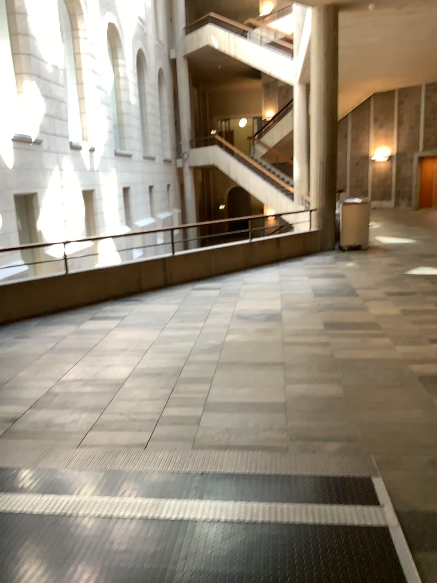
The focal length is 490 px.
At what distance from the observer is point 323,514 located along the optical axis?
2.31 m

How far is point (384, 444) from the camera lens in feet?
9.84

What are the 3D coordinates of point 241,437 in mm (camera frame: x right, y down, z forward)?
(154, 989, 3162)

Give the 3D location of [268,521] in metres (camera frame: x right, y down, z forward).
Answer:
(0.24, 1.12, 2.30)

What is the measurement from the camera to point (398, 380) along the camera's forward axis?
3.92 metres

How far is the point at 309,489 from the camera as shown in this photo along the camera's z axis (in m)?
2.59

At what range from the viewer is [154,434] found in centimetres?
324

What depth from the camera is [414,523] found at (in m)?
2.34

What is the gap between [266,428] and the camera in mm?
3270

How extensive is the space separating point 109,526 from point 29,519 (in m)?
0.40

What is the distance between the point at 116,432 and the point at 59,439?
0.37 m

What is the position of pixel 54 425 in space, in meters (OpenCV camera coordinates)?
(-1.14, 0.99, 3.41)

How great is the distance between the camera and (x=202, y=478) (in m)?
2.73

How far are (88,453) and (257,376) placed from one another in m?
1.63

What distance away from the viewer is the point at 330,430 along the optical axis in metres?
3.19

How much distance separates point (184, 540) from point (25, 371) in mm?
2821
